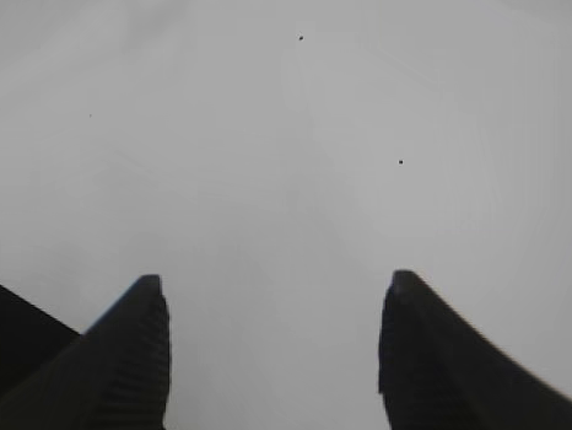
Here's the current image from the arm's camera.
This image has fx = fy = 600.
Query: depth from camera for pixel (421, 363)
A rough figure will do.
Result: 97 mm
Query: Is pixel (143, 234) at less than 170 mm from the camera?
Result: no
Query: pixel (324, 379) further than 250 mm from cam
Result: yes
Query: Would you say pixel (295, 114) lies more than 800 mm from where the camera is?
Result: no
